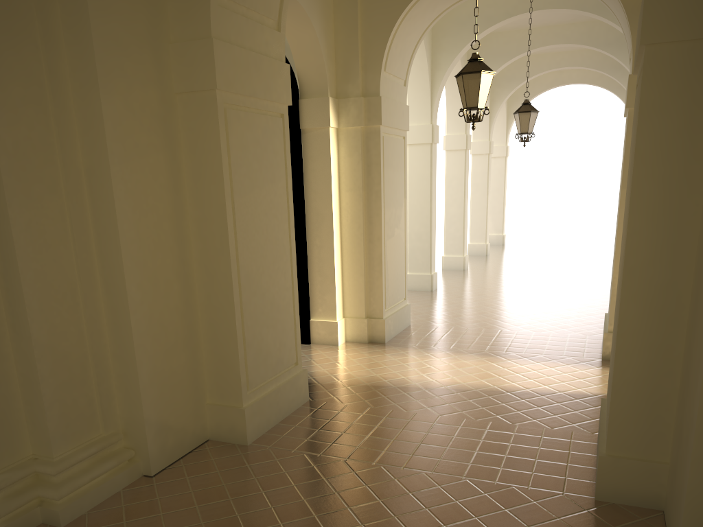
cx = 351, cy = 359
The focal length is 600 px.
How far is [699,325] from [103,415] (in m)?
4.98

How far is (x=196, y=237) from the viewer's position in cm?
611

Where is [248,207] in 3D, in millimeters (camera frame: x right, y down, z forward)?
(-1072, -1576, 6238)

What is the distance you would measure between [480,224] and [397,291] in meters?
12.1

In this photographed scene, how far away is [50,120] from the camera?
4884mm

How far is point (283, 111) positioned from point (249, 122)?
2.47 ft

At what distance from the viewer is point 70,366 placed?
17.3 ft

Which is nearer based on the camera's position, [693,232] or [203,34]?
[693,232]

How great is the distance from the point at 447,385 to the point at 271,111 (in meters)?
4.12

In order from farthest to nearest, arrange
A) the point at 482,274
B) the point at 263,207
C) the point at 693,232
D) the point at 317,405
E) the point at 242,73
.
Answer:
the point at 482,274 > the point at 317,405 > the point at 263,207 > the point at 242,73 > the point at 693,232

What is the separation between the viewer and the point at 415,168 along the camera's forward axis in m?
14.7

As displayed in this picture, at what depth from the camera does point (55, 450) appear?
5.20m

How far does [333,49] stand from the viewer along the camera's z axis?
9368mm

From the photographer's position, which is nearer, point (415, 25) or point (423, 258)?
point (415, 25)

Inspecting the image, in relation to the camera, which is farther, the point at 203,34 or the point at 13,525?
the point at 203,34

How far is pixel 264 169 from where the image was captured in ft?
21.2

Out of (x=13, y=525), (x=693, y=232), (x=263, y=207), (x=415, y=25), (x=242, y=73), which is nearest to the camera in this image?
(x=693, y=232)

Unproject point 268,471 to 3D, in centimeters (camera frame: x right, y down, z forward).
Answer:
(-82, 110, 593)

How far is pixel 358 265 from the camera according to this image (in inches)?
403

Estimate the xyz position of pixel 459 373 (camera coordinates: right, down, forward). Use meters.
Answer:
(1.57, 0.21, 8.73)

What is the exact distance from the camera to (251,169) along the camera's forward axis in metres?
6.24

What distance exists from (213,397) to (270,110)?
10.4 ft

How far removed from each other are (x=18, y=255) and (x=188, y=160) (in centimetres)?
193
